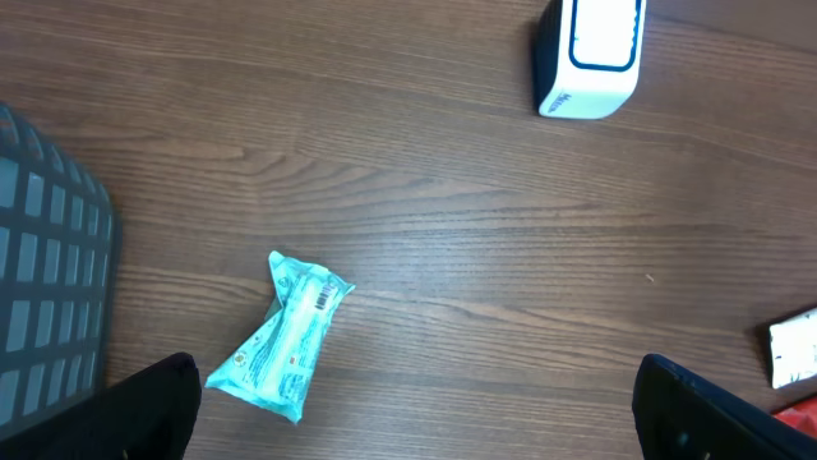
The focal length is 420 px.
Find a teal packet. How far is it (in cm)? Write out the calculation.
Pixel: (264, 375)
Edge pixels: (252, 402), (310, 263)
Apparent size = √((310 - 252)² + (402 - 263)²) = 151 px
Actual size ≈ 12.2 cm
Depth = focal length × actual size / apparent size = 420 × 12.2 / 151 = 33.9 cm
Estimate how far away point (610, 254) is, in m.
0.444
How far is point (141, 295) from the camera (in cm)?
36.1
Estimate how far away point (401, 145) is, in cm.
42.6
